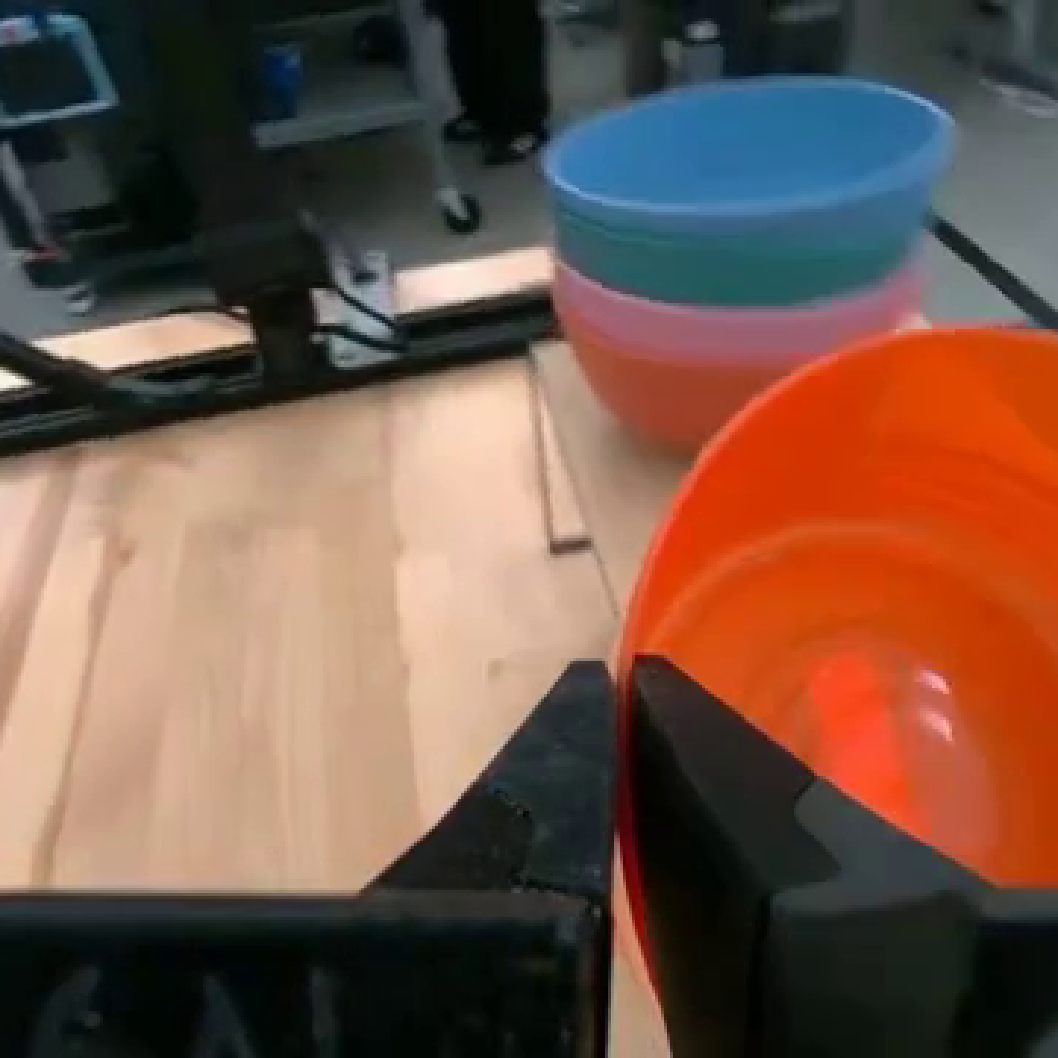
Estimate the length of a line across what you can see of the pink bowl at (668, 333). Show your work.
Physical span ≈ 13.2 cm
Opposite edges: (565, 311), (915, 311)
Span in the image = 915 − 565 = 350 px
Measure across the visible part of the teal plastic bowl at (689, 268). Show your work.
Physical span ≈ 12.2 cm
Opposite edges: (560, 254), (895, 270)
Span in the image = √((895 − 560)² + (270 − 254)²) = 335 px
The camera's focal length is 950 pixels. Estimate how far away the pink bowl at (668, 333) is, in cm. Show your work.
Distance from the camera = focal length × physical span ÷ span in the image = 950 × 13.2 ÷ 350 = 35.8 cm
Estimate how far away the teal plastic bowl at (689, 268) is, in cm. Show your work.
Distance from the camera = focal length × physical span ÷ span in the image = 950 × 12.2 ÷ 335 = 34.6 cm
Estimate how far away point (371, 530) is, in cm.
64.4
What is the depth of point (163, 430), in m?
0.77
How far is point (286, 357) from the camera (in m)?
0.76
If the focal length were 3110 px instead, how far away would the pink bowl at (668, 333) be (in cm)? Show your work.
Distance from the camera = focal length × physical span ÷ span in the image = 3110 × 13.2 ÷ 350 = 117.3 cm
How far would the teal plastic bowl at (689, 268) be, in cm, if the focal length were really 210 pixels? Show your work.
Distance from the camera = focal length × physical span ÷ span in the image = 210 × 12.2 ÷ 335 = 7.6 cm
